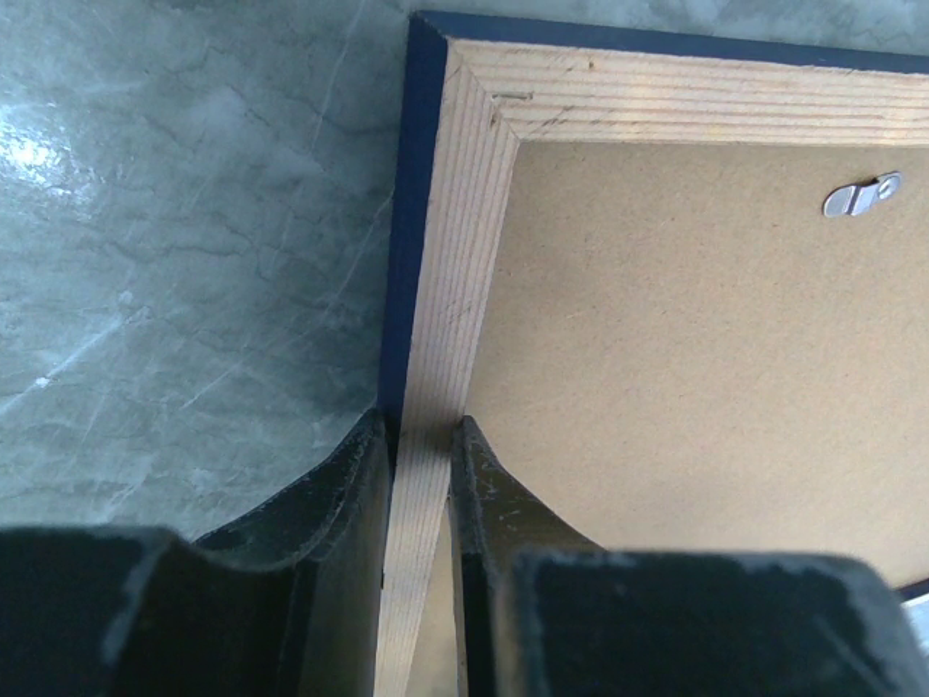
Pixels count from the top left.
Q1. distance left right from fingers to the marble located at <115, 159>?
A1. Close to 48 mm left.

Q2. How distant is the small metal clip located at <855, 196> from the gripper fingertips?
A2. The small metal clip located at <855, 196> is 119 mm away.

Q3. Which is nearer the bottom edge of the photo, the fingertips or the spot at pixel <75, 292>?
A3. The fingertips are closer to the bottom edge than the spot at pixel <75, 292>.

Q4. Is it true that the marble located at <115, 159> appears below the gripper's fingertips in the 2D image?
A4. No.

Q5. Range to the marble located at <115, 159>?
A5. Somewhere near 100 mm.

